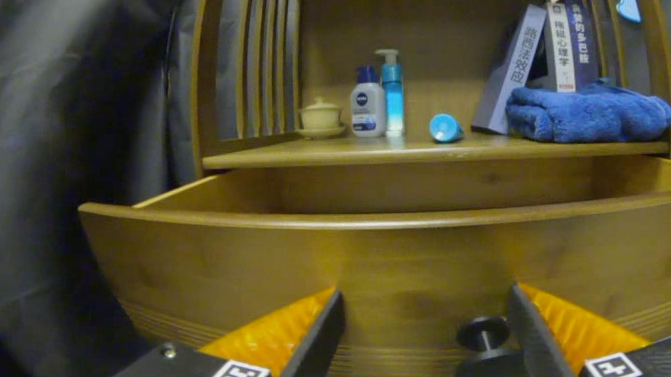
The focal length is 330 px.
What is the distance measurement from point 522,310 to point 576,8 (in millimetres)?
501

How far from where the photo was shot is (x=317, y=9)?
583mm

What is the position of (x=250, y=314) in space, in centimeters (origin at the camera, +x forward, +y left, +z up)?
(16.7, 5.2, -7.9)

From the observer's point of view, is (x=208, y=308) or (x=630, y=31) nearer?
(x=208, y=308)

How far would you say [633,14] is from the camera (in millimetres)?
432

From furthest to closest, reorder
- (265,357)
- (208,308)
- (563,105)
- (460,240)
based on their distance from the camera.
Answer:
(563,105)
(208,308)
(460,240)
(265,357)

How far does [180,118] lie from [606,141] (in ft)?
2.553

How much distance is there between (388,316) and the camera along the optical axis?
0.147 metres

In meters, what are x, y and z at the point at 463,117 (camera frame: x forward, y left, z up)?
(0.551, -0.229, 0.150)

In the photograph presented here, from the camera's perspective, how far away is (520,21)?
1.213 feet

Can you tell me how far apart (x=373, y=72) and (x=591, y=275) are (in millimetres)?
489

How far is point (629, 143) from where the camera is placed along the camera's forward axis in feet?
0.732

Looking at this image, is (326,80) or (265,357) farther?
(326,80)

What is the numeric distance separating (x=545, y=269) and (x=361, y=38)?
1.926 ft

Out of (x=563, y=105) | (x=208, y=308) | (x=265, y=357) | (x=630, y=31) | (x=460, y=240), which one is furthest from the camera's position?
(x=630, y=31)

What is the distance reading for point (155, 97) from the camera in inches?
26.06

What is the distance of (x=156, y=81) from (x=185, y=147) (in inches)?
7.85

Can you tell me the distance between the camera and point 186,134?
68.5 centimetres

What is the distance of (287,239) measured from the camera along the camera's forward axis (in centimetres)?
14.9

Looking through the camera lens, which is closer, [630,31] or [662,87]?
[662,87]

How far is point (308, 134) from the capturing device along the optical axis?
0.543 meters

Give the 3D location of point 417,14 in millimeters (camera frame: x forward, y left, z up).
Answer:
(535, -137, 385)
